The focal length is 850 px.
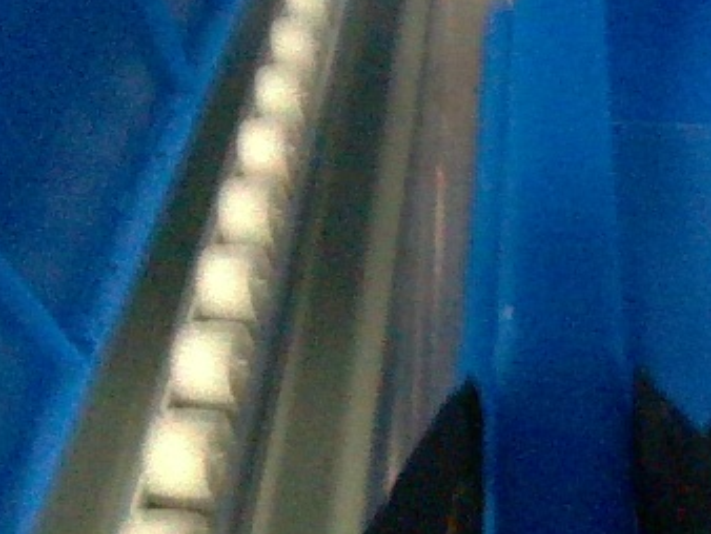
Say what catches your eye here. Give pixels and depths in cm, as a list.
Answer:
- roller track [224,284]: 34.5 cm

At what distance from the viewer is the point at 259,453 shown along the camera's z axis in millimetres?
329

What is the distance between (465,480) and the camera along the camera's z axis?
0.08 metres

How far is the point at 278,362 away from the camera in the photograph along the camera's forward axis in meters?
0.35

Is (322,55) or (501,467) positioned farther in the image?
(322,55)

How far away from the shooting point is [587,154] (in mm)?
117

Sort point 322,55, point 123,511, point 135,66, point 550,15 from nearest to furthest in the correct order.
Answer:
1. point 550,15
2. point 123,511
3. point 135,66
4. point 322,55

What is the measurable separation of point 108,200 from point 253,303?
0.217 feet

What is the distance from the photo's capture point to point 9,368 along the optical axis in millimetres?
276

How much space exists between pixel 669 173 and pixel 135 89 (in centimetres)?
21.2

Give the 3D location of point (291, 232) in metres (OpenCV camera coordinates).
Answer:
(-0.027, -0.015, 0.374)

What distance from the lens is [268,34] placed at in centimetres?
50.1

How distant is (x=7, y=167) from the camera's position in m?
0.27

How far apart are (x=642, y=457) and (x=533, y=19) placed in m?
0.08

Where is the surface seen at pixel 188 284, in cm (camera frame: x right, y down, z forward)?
(-6.8, 0.7, 36.8)

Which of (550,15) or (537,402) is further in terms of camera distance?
(550,15)

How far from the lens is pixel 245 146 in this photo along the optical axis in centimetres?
39.1

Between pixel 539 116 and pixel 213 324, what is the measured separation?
23.2cm
